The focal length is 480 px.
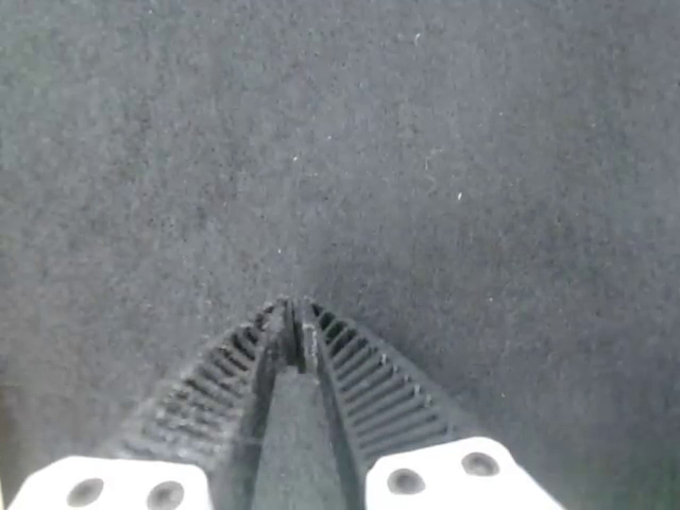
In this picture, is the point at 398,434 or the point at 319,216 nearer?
the point at 398,434

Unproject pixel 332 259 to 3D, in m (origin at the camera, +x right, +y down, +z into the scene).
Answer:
(-0.001, 0.003, 0.140)

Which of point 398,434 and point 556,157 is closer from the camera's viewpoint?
point 398,434

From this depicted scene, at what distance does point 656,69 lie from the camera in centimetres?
14.3

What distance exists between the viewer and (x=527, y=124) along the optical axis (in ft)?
0.465

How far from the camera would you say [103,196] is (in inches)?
5.45

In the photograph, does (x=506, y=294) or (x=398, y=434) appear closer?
(x=398, y=434)

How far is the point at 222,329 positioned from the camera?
0.139 meters

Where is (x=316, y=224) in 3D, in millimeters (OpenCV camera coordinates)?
(-5, -7, 140)

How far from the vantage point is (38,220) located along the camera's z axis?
0.453 feet

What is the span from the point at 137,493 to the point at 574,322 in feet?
0.401

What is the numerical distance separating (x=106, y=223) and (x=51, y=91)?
0.041 meters

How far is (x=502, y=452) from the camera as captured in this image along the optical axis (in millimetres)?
79

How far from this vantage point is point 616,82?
14.3 cm

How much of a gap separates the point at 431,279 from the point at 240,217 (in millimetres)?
58

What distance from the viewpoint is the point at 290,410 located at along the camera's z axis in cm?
13.9

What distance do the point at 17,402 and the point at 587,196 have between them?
17.4 cm

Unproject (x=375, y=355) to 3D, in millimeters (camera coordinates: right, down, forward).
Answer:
(9, 23, 105)

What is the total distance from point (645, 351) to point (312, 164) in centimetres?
11.2

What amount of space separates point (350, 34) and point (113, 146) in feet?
0.247

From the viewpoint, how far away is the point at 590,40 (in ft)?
0.468
